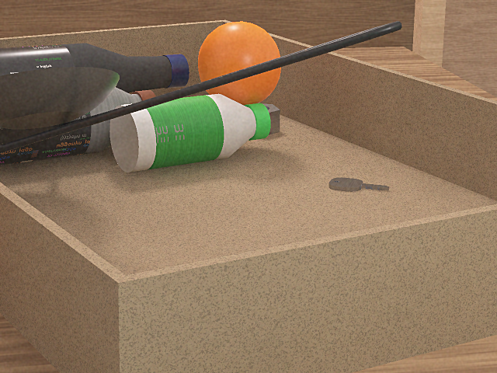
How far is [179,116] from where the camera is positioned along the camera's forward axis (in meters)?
0.955

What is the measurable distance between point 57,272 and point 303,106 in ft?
1.776

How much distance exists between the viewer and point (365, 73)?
1.028 m

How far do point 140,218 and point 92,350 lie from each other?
10.93 inches

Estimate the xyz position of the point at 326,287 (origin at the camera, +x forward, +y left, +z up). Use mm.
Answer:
(608, -39, -50)

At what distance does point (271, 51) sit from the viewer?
100.2 centimetres

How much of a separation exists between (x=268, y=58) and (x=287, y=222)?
0.644 ft

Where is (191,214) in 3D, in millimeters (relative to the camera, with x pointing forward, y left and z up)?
(866, 41, -20)

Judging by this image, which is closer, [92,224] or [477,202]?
[92,224]

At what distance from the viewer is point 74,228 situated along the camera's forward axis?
831 millimetres

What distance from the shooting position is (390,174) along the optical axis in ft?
3.179

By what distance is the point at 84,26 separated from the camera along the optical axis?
56.01 inches

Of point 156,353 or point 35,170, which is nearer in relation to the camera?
point 156,353

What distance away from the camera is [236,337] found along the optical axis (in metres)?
0.587

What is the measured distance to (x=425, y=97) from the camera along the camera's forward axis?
0.962m

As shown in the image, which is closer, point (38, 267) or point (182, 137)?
point (38, 267)

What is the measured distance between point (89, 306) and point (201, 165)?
416 mm
